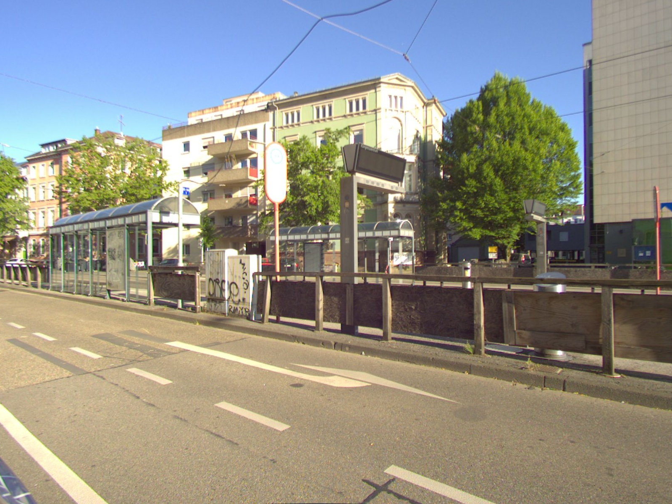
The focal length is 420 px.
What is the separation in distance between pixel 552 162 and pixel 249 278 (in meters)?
29.2

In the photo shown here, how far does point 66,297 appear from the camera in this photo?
14.2 m

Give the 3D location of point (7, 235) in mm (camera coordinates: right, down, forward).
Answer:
(-42967, -2086, 53139)

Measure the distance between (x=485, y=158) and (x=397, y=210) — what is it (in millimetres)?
7610

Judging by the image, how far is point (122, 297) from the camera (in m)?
14.0

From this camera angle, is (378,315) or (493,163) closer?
(378,315)

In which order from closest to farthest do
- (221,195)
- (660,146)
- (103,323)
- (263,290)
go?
(263,290), (103,323), (660,146), (221,195)

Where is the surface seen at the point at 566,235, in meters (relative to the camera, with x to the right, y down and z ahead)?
(35.27, -2.50, 65.60)

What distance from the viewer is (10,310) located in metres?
11.5

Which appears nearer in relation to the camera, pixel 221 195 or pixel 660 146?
pixel 660 146

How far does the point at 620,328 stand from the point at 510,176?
2818cm

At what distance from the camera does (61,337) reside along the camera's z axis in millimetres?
7667

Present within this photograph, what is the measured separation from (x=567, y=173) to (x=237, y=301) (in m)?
31.0

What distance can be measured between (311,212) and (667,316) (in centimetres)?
2645

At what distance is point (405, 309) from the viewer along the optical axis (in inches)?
251

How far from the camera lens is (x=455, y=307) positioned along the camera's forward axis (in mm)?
5830

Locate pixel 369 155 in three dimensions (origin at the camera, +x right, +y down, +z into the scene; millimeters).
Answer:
(587, -1655, 7433)

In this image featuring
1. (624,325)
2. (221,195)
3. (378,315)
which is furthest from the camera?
(221,195)

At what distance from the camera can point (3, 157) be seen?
5525 cm

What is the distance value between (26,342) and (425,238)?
36.4 metres

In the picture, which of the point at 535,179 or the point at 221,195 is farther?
the point at 221,195

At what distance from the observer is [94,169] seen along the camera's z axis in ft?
136

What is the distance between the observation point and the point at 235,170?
40.6 meters
